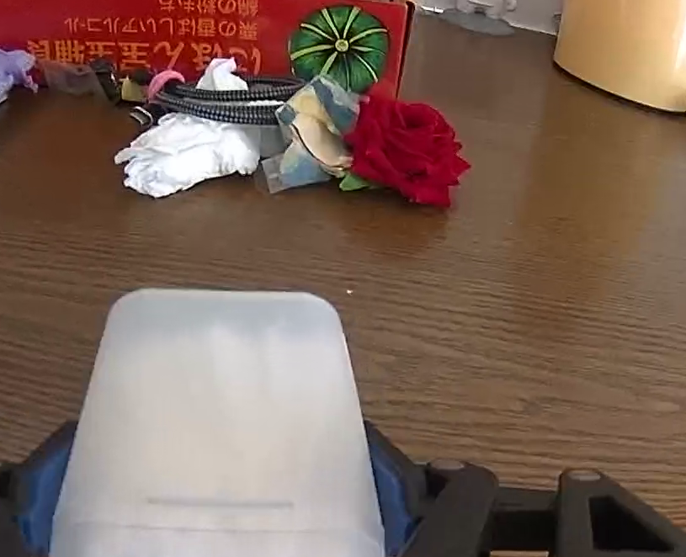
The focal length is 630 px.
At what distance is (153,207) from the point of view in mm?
257

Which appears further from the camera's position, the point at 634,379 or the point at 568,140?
the point at 568,140

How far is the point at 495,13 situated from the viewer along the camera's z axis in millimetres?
612

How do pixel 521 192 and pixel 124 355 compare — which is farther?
pixel 521 192

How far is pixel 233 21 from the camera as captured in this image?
0.335 meters

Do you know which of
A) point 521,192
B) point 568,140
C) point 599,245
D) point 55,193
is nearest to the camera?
point 55,193

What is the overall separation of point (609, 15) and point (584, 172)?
210 mm

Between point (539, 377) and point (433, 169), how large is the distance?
107 millimetres

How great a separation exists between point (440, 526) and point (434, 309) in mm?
153

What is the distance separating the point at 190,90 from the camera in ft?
0.950

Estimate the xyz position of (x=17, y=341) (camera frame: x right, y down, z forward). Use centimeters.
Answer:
(-10.6, 2.1, 18.4)

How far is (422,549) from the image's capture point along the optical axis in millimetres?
72

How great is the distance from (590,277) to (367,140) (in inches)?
4.53

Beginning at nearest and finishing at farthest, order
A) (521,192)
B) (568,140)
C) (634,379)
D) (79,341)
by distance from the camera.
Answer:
(79,341) → (634,379) → (521,192) → (568,140)

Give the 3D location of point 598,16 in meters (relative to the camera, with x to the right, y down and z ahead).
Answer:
(0.226, -0.218, 0.470)

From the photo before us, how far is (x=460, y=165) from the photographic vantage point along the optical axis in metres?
0.287

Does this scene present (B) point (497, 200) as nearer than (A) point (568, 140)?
Yes

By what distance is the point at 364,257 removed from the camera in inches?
9.77

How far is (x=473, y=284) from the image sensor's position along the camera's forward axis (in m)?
0.243

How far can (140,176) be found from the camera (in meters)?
0.256

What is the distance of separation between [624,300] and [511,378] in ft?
0.271

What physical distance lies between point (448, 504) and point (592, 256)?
0.718ft

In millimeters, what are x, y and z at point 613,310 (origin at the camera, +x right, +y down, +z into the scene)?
(113, 13, 243)
